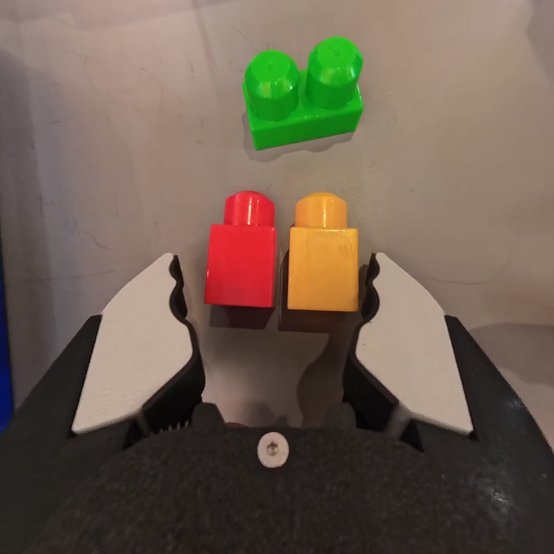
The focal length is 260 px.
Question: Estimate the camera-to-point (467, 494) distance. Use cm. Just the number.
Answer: 4.5

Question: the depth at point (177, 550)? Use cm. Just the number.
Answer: 3.9

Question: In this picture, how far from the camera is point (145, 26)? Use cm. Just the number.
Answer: 17.3

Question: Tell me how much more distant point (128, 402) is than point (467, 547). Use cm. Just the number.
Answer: 2.2

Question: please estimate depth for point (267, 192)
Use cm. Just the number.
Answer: 15.6

